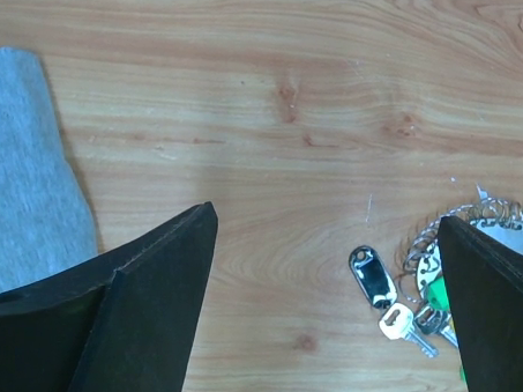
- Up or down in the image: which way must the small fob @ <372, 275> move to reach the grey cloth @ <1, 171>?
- up
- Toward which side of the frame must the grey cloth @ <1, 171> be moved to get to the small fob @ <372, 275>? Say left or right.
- right
